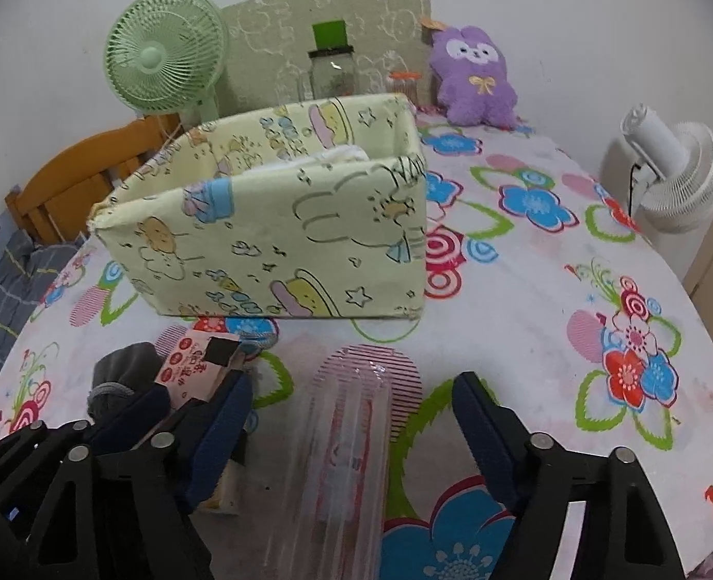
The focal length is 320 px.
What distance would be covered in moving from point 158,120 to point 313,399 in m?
0.696

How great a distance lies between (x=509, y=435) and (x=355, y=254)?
0.343 ft

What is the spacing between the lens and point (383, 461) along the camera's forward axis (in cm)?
12.8

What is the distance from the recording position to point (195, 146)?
24.1cm

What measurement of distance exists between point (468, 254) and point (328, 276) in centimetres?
11.4

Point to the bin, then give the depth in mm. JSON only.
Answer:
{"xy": [272, 242], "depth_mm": 147}

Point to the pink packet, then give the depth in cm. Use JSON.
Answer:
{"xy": [195, 367], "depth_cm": 14.0}

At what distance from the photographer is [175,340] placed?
0.639ft

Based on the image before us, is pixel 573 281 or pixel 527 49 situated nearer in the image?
pixel 573 281

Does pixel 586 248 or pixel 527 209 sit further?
pixel 527 209

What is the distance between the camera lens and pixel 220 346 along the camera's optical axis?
0.150 m

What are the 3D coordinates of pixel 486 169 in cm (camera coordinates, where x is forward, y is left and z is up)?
(31.9, -14.7, 13.5)

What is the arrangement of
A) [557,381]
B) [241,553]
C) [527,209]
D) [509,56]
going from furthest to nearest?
[509,56] → [527,209] → [557,381] → [241,553]

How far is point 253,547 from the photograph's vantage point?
102 mm

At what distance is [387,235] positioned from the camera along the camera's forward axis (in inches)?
5.56

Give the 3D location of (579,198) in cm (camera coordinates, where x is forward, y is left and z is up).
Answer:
(26.7, -23.6, 9.7)

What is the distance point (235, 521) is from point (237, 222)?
0.466 ft

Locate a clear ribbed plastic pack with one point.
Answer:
[338, 459]

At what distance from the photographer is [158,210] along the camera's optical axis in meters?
0.132

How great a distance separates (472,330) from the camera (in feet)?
0.573
